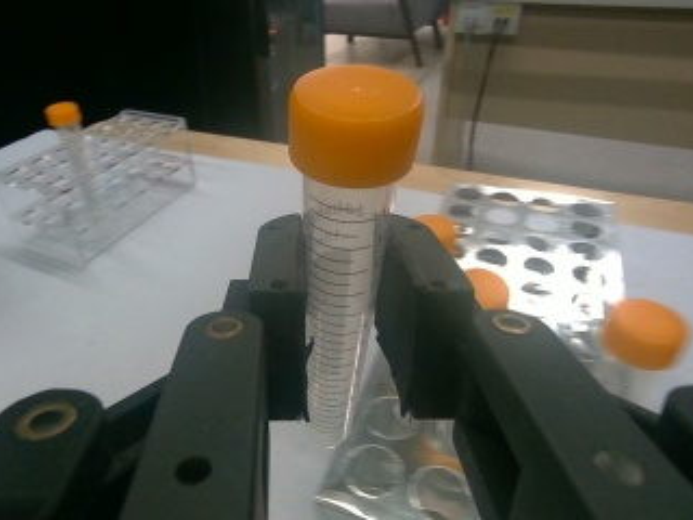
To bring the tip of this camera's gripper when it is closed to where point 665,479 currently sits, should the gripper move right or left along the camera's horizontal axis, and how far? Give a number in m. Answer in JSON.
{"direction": "right", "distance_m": 0.032}

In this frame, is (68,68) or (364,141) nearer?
(364,141)

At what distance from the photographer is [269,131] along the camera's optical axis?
170.2cm

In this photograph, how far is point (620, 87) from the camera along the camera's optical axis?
134.9 cm

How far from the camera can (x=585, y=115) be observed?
1.418 metres

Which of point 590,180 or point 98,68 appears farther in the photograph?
point 590,180

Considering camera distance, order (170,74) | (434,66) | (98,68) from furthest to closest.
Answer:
1. (434,66)
2. (170,74)
3. (98,68)

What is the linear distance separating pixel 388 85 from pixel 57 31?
1.316 metres

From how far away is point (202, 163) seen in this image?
527mm

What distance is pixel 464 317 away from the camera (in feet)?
0.252

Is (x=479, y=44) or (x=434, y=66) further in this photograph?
(x=434, y=66)

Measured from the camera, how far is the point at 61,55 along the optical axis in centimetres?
108.8

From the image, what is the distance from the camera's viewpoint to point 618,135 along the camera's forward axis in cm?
141.3

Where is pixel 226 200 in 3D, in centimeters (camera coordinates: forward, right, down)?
(46.0, -12.0, -5.9)

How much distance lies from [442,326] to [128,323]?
301 millimetres

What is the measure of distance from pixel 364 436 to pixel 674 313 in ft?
0.356

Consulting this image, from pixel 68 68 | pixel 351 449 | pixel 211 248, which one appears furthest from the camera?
pixel 68 68

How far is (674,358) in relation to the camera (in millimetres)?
145

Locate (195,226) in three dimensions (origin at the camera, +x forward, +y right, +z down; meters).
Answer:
(0.424, -0.139, -0.031)

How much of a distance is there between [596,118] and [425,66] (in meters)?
2.067

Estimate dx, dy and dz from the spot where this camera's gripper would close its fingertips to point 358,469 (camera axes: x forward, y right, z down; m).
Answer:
(0.054, 0.005, 0.067)

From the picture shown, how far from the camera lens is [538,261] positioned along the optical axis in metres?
0.264

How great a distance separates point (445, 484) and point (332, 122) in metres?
0.142

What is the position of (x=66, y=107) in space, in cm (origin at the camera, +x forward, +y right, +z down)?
(33.5, -21.1, -11.5)

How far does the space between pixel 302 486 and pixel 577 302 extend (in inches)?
6.42

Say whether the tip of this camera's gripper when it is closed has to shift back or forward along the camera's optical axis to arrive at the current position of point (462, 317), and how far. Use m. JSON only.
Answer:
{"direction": "back", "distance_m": 0.036}

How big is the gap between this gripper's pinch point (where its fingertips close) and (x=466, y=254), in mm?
170
